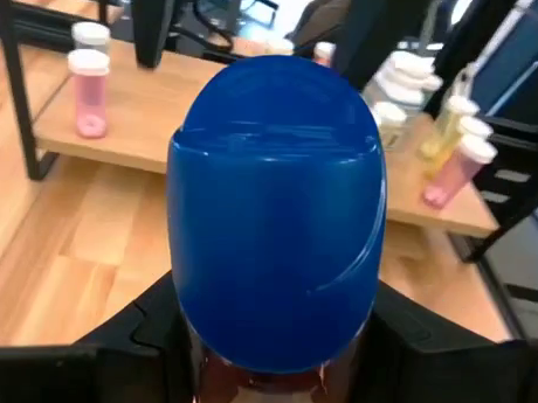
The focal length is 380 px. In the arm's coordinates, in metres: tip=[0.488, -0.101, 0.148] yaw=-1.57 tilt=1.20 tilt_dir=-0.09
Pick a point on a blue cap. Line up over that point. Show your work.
Blue cap: pixel (276, 193)
Going straight down, the gripper lands at: (256, 272)
Error right in the image ≈ -0.014 m, ignoring height (the point only appears right of the landing spot because of the viewpoint)
Error up in the image ≈ -0.025 m, ignoring height (the point only appears above the landing spot because of the viewpoint)
Image right, in the arm's axes = (cos(yaw), sin(yaw)) = (cos(-1.57), sin(-1.57)) = (0.001, -1.000)
Image up, in the arm's axes = (-sin(yaw), cos(yaw)) = (1.000, 0.001)
Move = error right × image right + error up × image up = -0.014 × (0.001, -1.000) + (-0.025) × (1.000, 0.001) = (-0.025, 0.014) m
Target = tip + move = (0.488, -0.101) + (-0.025, 0.014) = (0.463, -0.087) m
Length of the move = √((-0.025)² + 0.014²) = 0.029 m
Already lined up (within 0.02 m)? 0.029 ≥ 0.02, so no
